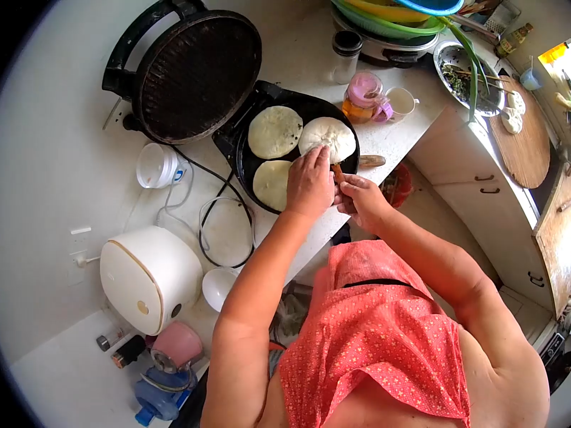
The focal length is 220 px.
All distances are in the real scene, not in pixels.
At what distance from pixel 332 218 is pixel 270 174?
7.67 inches

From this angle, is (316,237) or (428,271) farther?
(316,237)

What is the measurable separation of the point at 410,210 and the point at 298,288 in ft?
3.150

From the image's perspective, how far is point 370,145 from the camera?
0.531m

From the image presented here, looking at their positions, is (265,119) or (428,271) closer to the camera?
(428,271)

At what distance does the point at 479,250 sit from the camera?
1078mm

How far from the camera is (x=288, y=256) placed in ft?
1.207

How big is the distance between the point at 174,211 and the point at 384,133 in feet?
2.147

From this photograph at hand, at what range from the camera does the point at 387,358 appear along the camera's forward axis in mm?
196

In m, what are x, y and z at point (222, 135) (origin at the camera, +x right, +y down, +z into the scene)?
(-0.166, -0.201, 0.532)

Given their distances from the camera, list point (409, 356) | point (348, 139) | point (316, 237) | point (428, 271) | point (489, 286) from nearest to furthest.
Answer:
point (409, 356) → point (489, 286) → point (428, 271) → point (348, 139) → point (316, 237)

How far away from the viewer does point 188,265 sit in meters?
0.592

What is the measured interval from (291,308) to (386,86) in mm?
1151

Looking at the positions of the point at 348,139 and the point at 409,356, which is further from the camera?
the point at 348,139

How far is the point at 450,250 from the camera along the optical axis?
29.1 cm

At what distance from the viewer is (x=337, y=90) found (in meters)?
0.547

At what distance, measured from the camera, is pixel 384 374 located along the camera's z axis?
6.27 inches

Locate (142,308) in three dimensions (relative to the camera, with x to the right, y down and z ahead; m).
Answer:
(-0.379, 0.236, 0.445)

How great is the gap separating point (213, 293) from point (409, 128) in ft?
2.380

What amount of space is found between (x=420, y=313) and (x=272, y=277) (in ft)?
0.819

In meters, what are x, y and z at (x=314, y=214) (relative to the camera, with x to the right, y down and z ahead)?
(0.051, 0.001, 0.387)

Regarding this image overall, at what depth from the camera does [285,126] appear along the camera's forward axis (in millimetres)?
501

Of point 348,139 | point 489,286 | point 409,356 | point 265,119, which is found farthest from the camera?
point 265,119
